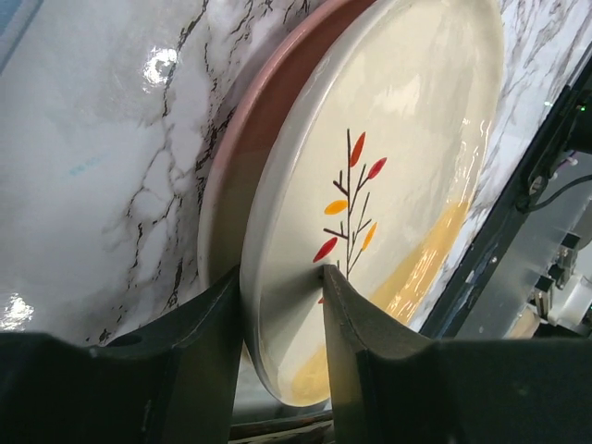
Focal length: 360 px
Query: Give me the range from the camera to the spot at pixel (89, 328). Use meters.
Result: 0.124 meters.
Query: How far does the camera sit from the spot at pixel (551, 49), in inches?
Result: 12.1 inches.
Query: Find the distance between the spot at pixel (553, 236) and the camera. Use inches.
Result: 26.9 inches.
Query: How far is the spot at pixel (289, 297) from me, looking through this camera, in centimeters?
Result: 14.3 centimeters.
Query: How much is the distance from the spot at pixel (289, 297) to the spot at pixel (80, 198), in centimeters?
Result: 8.0 centimeters.
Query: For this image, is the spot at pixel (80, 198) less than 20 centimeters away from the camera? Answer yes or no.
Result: Yes.
